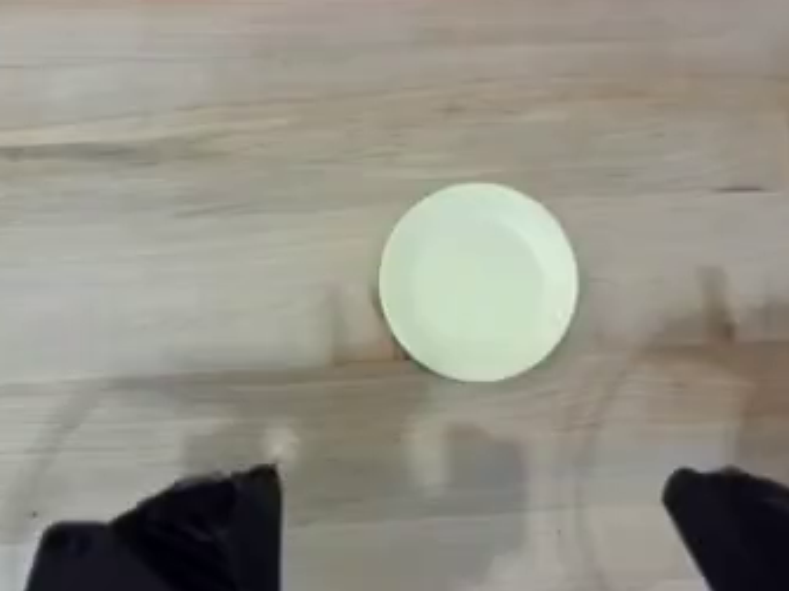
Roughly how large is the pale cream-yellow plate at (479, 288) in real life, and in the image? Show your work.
True span ≈ 11.4 cm
Opposite edges: (380, 282), (578, 282)
Span in pixels = 578 − 380 = 198 px
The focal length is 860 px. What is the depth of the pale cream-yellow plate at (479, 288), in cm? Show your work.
Depth = focal length × true span / span in pixels = 860 × 11.4 / 198 = 49.5 cm
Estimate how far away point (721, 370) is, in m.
0.50
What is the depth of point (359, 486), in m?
0.50
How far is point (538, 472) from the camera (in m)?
0.50
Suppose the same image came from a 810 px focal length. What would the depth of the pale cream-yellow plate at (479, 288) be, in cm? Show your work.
Depth = focal length × true span / span in pixels = 810 × 11.4 / 198 = 46.6 cm
